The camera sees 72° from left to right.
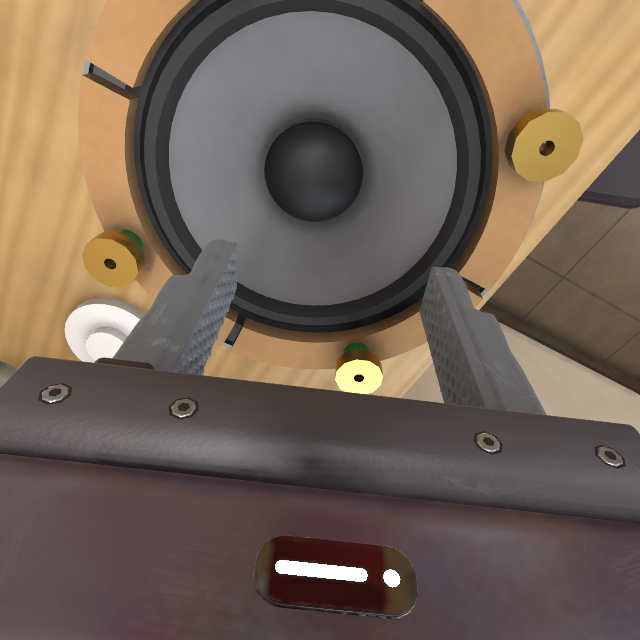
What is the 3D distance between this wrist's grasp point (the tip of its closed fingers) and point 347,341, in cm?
9.1

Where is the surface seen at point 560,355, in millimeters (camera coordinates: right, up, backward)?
(693, -102, -1255)

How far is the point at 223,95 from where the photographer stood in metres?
0.202

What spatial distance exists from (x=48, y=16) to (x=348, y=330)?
0.255 metres

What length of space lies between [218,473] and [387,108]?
7.64 inches

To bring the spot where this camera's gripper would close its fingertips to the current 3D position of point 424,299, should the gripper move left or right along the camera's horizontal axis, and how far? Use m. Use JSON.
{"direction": "right", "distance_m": 0.034}

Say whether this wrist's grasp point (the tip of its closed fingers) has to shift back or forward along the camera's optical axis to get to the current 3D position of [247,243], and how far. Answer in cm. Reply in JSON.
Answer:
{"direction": "forward", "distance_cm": 8.3}

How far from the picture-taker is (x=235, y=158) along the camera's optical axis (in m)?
0.227

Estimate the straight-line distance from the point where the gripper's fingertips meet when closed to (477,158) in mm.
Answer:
95

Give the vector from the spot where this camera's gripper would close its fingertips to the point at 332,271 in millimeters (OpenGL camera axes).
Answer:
(3, 12, -89)

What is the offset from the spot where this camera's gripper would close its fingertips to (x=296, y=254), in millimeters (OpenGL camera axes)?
(-18, 22, -89)

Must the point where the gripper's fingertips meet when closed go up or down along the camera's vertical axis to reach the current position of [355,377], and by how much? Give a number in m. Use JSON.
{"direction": "down", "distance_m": 0.048}

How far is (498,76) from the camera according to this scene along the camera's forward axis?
0.566 ft

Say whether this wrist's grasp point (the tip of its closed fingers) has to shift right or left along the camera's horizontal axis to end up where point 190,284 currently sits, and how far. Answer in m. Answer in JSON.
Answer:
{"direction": "left", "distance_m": 0.042}

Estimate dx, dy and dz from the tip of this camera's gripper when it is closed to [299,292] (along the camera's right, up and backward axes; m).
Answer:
(-0.016, 0.000, -0.091)

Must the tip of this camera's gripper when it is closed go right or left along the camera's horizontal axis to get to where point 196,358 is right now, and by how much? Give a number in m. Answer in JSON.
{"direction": "left", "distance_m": 0.037}

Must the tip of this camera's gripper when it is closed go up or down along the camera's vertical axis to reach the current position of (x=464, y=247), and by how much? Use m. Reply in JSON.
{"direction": "up", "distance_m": 0.021}

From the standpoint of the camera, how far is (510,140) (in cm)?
17.1

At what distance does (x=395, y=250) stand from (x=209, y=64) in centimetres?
12.6

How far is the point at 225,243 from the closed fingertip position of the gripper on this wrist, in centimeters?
4.0
